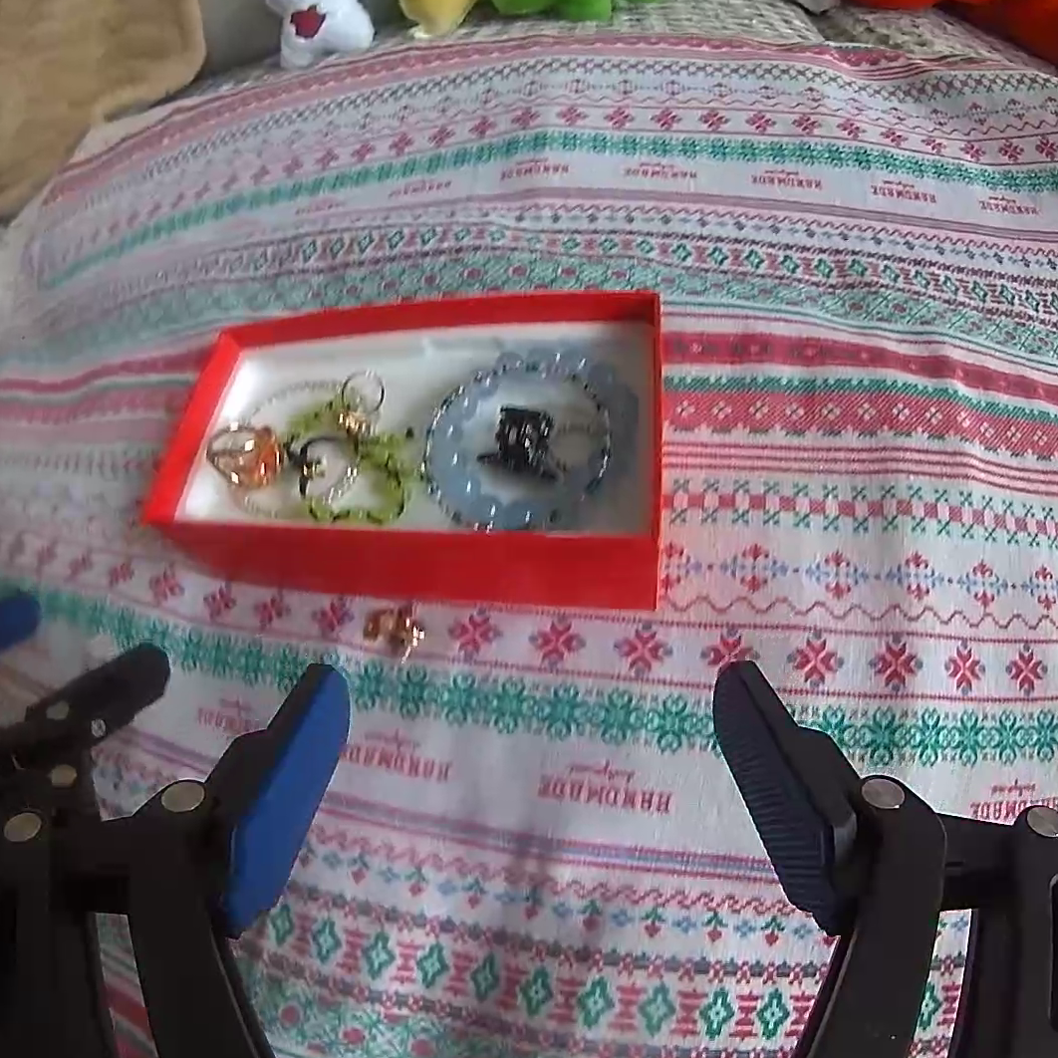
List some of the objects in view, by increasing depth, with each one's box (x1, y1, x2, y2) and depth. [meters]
red box: [143, 292, 662, 609], 0.177 m
black hair clip: [477, 406, 565, 482], 0.186 m
blue bead bracelet: [424, 347, 639, 530], 0.190 m
green bracelet: [285, 386, 419, 526], 0.211 m
gold hair clip: [364, 604, 425, 661], 0.213 m

